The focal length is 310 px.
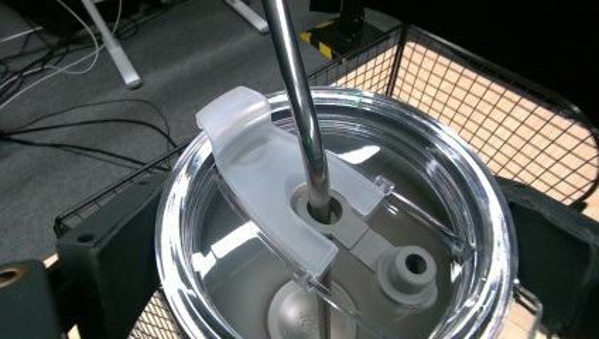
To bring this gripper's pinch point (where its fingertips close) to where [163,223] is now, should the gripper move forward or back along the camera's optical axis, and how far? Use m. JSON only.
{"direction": "back", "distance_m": 0.037}

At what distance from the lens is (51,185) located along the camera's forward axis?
1179 mm

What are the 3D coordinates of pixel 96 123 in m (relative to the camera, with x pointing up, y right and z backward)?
(0.208, -0.909, -1.365)

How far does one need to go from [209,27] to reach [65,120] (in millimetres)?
908

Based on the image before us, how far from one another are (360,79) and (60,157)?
1333 mm

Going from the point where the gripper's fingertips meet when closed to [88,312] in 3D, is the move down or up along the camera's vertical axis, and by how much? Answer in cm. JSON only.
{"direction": "down", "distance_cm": 2.1}

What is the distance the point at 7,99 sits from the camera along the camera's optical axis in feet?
4.842

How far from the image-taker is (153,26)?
181.6cm

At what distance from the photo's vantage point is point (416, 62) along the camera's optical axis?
0.515m

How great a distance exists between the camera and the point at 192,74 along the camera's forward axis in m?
1.540

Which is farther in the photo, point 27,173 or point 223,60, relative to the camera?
point 223,60

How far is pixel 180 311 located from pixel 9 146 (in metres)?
1.737

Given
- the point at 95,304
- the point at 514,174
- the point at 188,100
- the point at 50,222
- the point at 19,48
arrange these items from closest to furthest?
1. the point at 95,304
2. the point at 514,174
3. the point at 50,222
4. the point at 188,100
5. the point at 19,48

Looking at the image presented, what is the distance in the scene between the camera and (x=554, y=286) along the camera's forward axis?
0.219 ft

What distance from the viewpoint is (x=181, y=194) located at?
0.270 ft

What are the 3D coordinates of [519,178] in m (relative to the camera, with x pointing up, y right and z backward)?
(-0.011, 0.272, -0.377)

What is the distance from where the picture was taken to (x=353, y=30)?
1569 millimetres

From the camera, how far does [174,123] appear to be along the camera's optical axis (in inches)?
53.13

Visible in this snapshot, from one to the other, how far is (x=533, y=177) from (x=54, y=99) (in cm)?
186.8

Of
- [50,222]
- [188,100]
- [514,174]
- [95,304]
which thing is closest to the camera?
[95,304]

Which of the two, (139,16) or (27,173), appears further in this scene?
(139,16)

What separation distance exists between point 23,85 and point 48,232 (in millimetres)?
952

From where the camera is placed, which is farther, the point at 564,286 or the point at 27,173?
the point at 27,173

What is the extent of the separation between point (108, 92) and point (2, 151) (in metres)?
0.482

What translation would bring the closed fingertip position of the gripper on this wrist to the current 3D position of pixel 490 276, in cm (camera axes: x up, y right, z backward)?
(-1.7, 3.5, 4.3)

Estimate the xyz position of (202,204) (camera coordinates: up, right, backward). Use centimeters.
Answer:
(-1.0, -2.7, -8.7)

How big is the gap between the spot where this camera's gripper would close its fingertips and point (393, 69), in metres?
0.264
